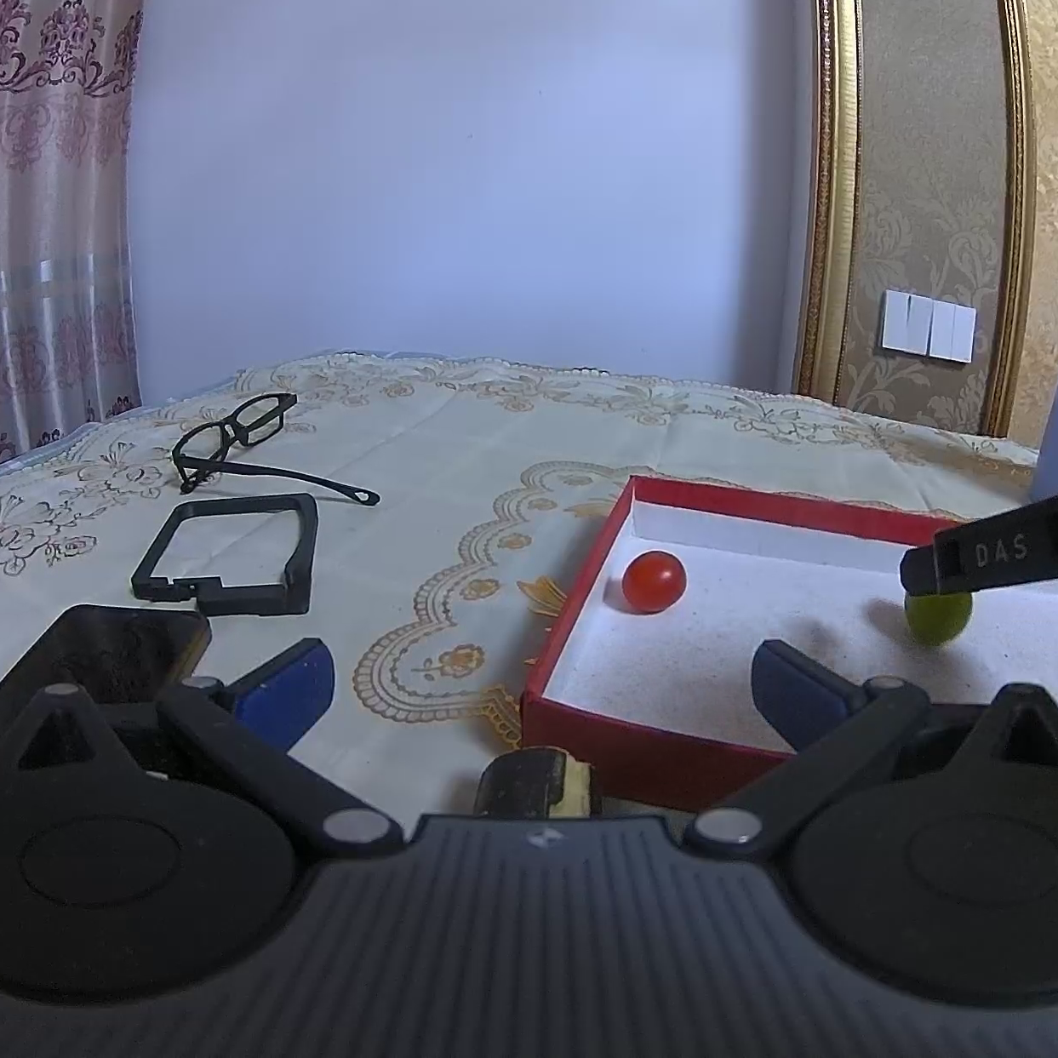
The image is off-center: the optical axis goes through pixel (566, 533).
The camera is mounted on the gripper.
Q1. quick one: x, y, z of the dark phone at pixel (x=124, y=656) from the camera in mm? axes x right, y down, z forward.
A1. (-163, 65, 202)

